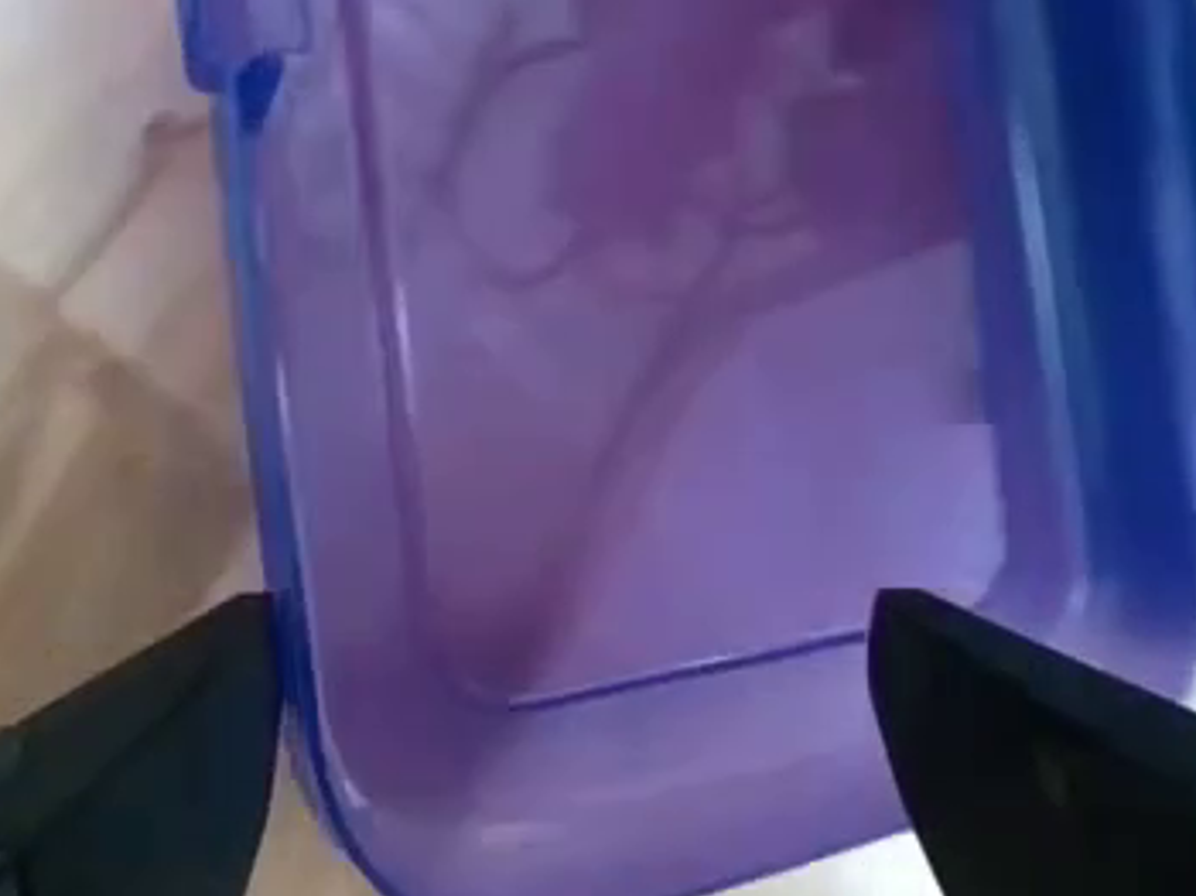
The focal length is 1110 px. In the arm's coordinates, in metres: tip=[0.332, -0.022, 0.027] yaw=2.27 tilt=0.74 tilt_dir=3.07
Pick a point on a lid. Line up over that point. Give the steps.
Lid: pixel (654, 336)
Going straight down, the gripper lands at: (436, 640)
Error right in the picture: about 0.033 m
Error up in the picture: about 0.042 m
Picture right, in the arm's axes = (cos(yaw), sin(yaw)) = (cos(2.27), sin(2.27)) = (-0.644, 0.765)
Picture up, in the arm's axes = (-sin(yaw), cos(yaw)) = (-0.765, -0.644)
Move = error right * picture right + error up * picture up = 0.033 * (-0.644, 0.765) + 0.042 * (-0.765, -0.644) = (-0.053, -0.002) m
New position = tip + move = (0.332, -0.022) + (-0.053, -0.002) = (0.279, -0.024) m
Distance to move = sqrt((-0.053)^2 + (-0.002)^2) = 0.053 m
Lined up before the move (within 0.02 m)? 0.053 >= 0.02, so no
